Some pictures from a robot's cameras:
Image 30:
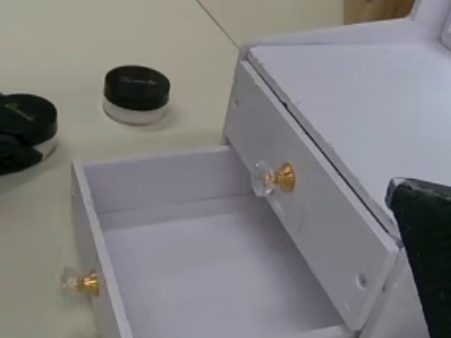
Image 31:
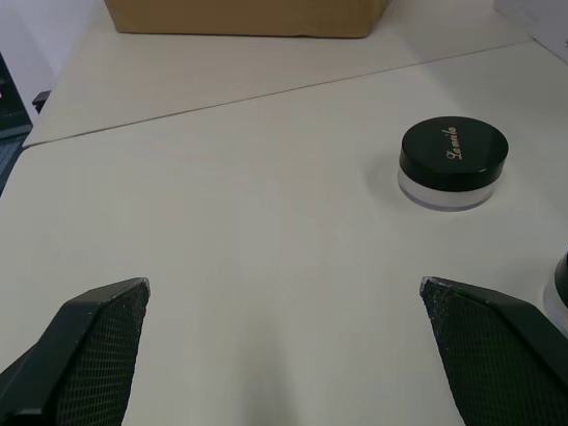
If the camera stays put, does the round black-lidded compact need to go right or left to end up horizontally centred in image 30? Right.
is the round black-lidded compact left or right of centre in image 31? Right.
